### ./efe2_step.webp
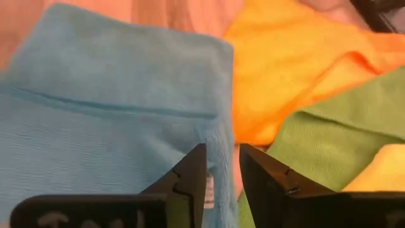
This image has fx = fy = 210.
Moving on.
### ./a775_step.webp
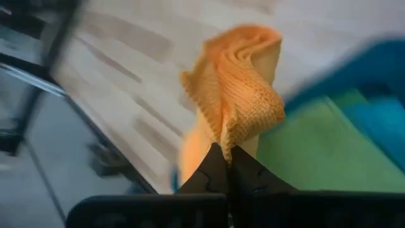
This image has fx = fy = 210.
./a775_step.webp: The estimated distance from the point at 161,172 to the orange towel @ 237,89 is 26.6 cm.
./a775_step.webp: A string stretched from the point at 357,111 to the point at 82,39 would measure 63.9 cm.
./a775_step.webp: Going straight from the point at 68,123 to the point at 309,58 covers 56.8 cm.
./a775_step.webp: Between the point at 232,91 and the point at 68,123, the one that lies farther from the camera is the point at 68,123.
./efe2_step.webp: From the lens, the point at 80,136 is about 16.7 cm away.
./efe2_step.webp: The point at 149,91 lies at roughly 19.9 cm from the camera.
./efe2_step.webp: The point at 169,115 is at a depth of 19.1 cm.
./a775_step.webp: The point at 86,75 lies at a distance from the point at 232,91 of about 51.7 cm.
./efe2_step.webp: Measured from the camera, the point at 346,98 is 23.1 cm away.
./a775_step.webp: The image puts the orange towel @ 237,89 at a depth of 11.5 cm.
